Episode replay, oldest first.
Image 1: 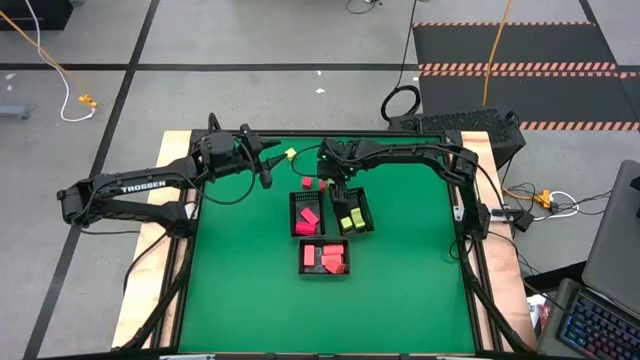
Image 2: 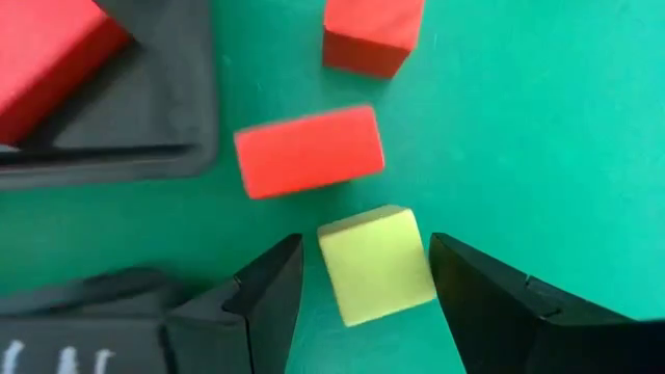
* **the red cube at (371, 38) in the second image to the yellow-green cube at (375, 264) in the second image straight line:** 7 cm.
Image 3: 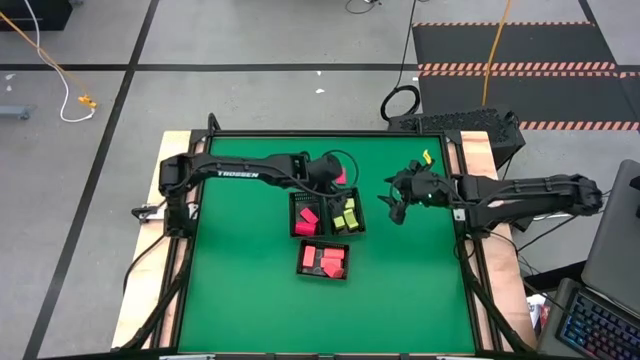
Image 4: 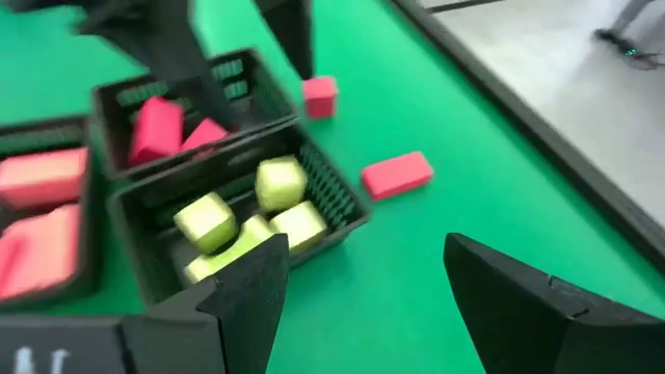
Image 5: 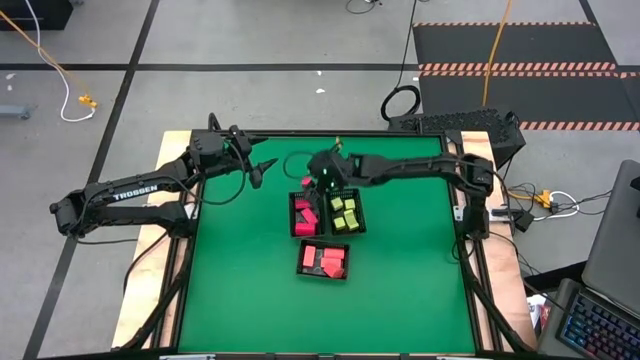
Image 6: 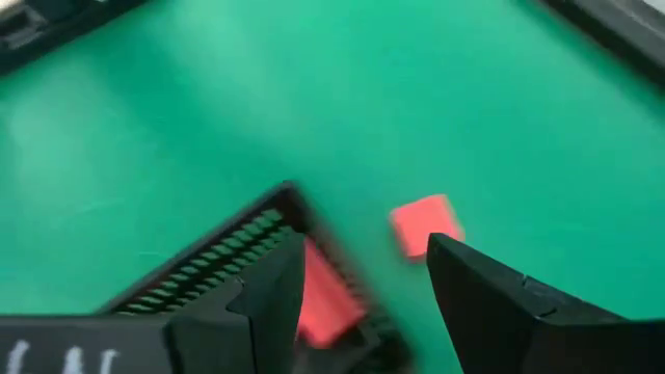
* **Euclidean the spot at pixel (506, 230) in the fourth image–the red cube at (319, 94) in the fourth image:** 22 cm.
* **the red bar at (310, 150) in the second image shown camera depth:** 7 cm.
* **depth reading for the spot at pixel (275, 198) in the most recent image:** 18 cm.
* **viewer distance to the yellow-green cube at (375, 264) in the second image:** 10 cm.
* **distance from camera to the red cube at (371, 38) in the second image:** 10 cm.
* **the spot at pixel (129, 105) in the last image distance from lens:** 29 cm.
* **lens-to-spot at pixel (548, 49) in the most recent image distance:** 25 cm.
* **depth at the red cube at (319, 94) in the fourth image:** 34 cm.
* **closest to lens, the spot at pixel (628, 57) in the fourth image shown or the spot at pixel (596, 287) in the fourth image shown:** The spot at pixel (596, 287) in the fourth image shown.
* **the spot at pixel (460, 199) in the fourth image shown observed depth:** 32 cm.
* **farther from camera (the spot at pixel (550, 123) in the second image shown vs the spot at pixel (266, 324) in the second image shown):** The spot at pixel (550, 123) in the second image shown.
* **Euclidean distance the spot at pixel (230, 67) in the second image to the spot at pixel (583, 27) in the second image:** 14 cm.
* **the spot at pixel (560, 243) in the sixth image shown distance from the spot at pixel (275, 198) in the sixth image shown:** 17 cm.
